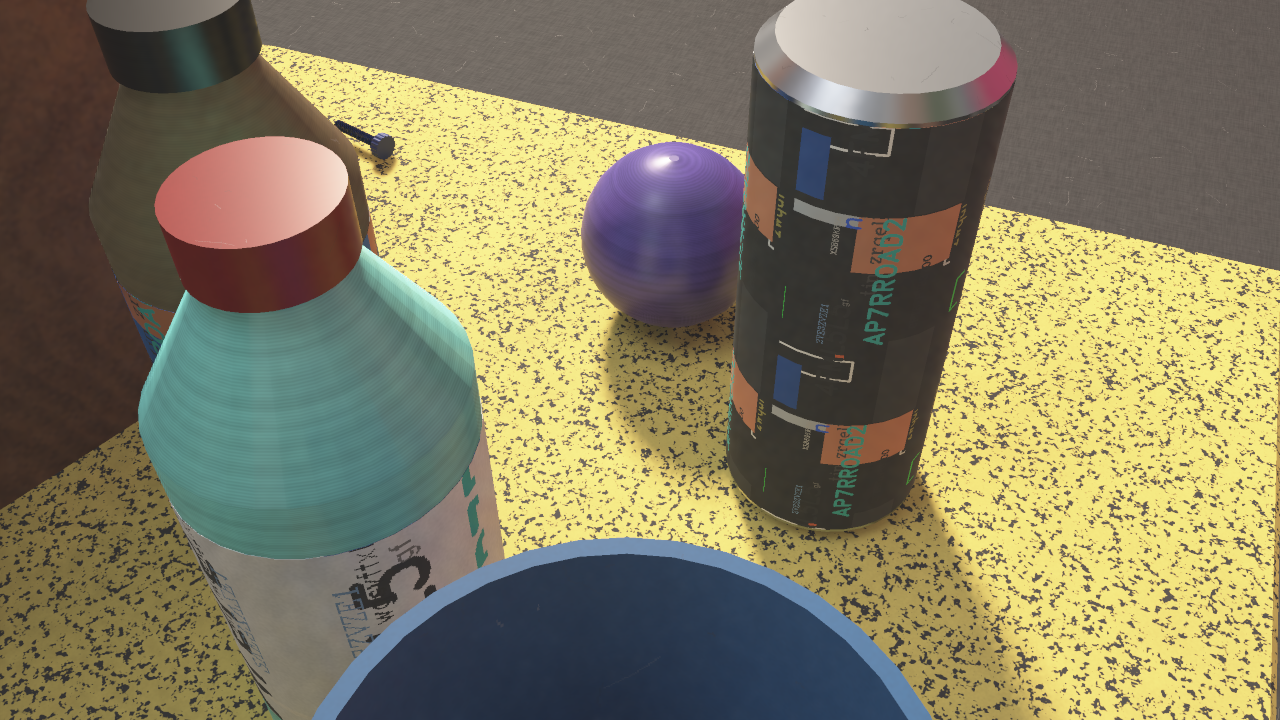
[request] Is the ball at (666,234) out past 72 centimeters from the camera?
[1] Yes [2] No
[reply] 2
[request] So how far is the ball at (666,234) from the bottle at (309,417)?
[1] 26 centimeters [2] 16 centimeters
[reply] 2
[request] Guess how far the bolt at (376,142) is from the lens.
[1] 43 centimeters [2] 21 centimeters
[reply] 1
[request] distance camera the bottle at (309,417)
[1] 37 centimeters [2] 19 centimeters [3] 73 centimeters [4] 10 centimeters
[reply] 2
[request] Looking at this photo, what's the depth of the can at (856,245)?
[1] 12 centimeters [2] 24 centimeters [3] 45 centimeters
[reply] 2
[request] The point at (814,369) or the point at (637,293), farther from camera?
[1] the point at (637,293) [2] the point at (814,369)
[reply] 1
